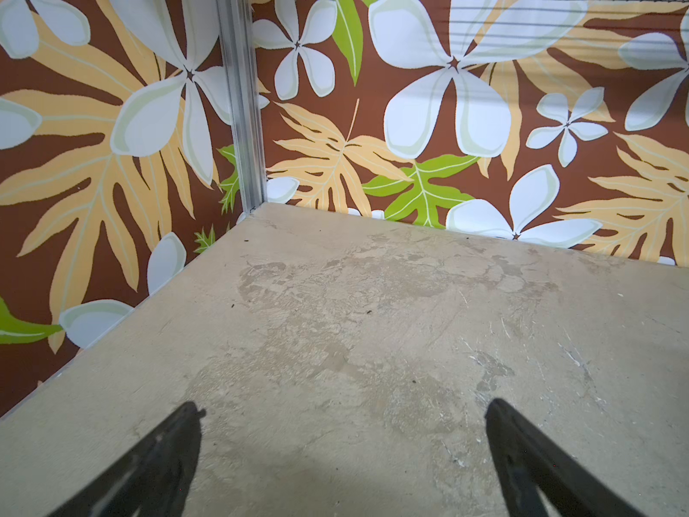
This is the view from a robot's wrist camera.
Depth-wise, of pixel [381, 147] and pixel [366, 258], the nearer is pixel [366, 258].
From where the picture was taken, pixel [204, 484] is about 18.2 centimetres away.
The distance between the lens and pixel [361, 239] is 43.5 centimetres.
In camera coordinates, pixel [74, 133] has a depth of 26.5 centimetres.
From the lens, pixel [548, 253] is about 42.3 centimetres away.
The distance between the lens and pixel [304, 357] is 26.0 centimetres.
